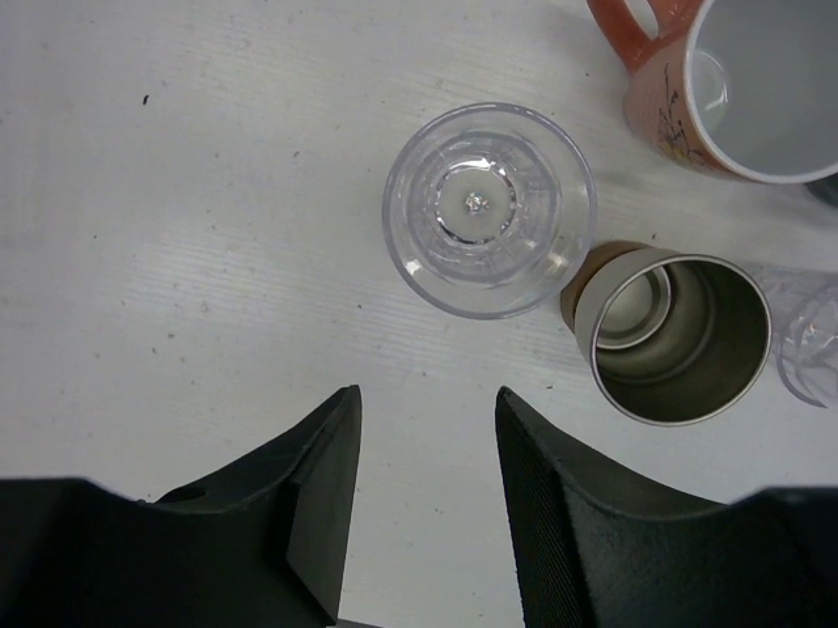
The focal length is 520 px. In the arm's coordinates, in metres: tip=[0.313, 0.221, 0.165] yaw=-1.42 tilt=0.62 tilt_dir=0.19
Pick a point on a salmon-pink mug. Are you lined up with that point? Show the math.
Salmon-pink mug: at (731, 94)
Going straight down, the gripper lands at: (435, 286)
Gap right in the image ≈ 0.151 m
Gap up in the image ≈ 0.102 m
Image right, in the arm's axes = (cos(yaw), sin(yaw)) = (cos(-1.42), sin(-1.42)) = (0.150, -0.989)
Image up, in the arm's axes = (-sin(yaw), cos(yaw)) = (0.989, 0.150)
Move = gap right × image right + gap up × image up = 0.151 × (0.150, -0.989) + 0.102 × (0.989, 0.150) = (0.124, -0.134) m
Target = tip + move = (0.313, 0.221) + (0.124, -0.134) = (0.437, 0.087) m
Length of the move = √(0.124² + (-0.134)²) = 0.183 m
Lined up (within 0.02 m)? 0.183 ≥ 0.02, so no
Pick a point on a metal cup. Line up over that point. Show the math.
Metal cup: at (671, 326)
Going straight down, the gripper lands at: (435, 286)
Gap right in the image ≈ 0.134 m
Gap up in the image ≈ -0.020 m
Image right, in the arm's axes = (cos(yaw), sin(yaw)) = (cos(-1.42), sin(-1.42)) = (0.150, -0.989)
Image up, in the arm's axes = (-sin(yaw), cos(yaw)) = (0.989, 0.150)
Move = gap right × image right + gap up × image up = 0.134 × (0.150, -0.989) + (-0.020) × (0.989, 0.150) = (0.000, -0.136) m
Target = tip + move = (0.313, 0.221) + (0.000, -0.136) = (0.313, 0.085) m
Length of the move = √(0.000² + (-0.136)²) = 0.136 m
Lined up before moving (within 0.02 m)? 0.136 ≥ 0.02, so no
